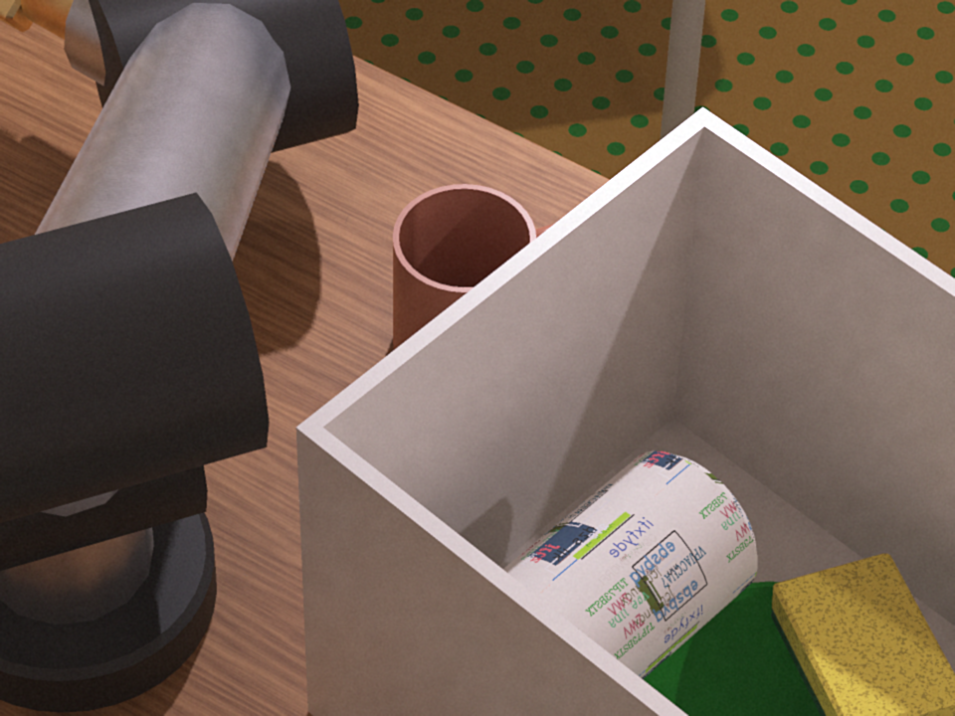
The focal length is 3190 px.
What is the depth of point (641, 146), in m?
2.901
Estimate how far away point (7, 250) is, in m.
1.225
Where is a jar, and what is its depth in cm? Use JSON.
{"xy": [645, 559], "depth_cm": 141.1}
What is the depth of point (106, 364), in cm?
119.9
